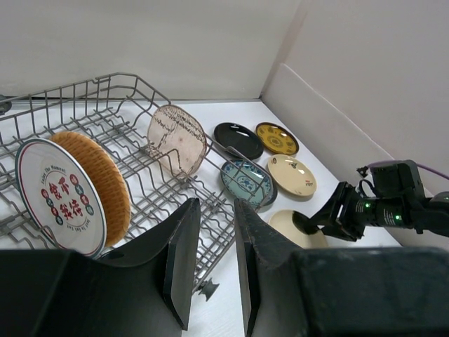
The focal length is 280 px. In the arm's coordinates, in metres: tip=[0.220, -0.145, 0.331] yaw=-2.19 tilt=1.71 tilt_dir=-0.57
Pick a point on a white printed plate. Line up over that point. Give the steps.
White printed plate: pixel (59, 196)
Spot straight below the gripper: below the image
Gap right in the image ~ -0.149 m
Gap up in the image ~ 0.157 m
Image right, in the arm's axes = (cos(yaw), sin(yaw)) = (cos(-2.19), sin(-2.19)) = (-0.580, -0.814)
Image up, in the arm's axes = (-sin(yaw), cos(yaw)) = (0.814, -0.580)
Move = gap right * image right + gap up * image up = -0.149 * (-0.580, -0.814) + 0.157 * (0.814, -0.580) = (0.214, 0.030) m
Target = tip + move = (0.220, -0.145) + (0.214, 0.030) = (0.434, -0.115) m
Length of the move = sqrt(0.214**2 + 0.030**2) = 0.216 m
Lined up already (within 0.02 m)? 0.216 >= 0.02, so no
